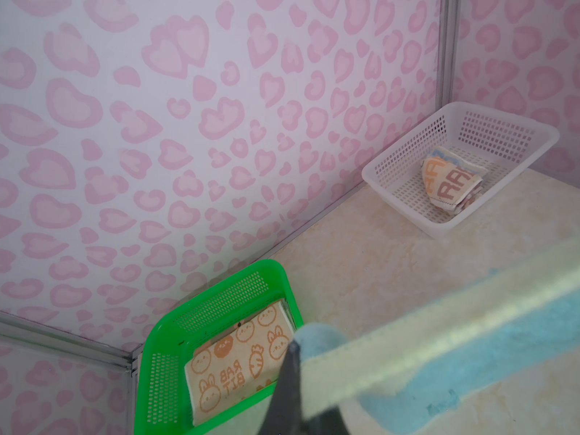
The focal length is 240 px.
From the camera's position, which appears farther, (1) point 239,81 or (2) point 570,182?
(2) point 570,182

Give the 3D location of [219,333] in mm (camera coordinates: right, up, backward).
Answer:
(-181, -280, -639)

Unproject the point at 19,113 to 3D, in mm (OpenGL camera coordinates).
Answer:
(-417, 151, -396)

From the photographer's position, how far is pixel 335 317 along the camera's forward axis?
55.2 centimetres

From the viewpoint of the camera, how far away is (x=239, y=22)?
0.446m

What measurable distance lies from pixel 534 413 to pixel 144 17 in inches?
32.71

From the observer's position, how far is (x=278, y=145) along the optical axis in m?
0.600

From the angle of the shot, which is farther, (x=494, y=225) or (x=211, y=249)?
(x=211, y=249)

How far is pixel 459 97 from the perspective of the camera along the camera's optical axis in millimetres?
697

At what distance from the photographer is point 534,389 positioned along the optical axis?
36.4 centimetres

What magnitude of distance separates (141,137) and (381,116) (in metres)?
0.596

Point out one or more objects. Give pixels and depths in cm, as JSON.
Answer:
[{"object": "white basket", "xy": [396, 166], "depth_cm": 66.9}, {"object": "green basket", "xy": [158, 358], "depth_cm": 58.9}, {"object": "rabbit towel", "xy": [237, 367], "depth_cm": 53.3}]

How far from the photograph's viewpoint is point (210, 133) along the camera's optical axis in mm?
524

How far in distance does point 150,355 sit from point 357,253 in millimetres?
540

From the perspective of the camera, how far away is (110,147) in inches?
18.34

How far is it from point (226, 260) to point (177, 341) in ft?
0.726

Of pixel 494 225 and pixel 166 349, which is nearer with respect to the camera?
pixel 494 225

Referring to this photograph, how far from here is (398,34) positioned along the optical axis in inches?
22.61
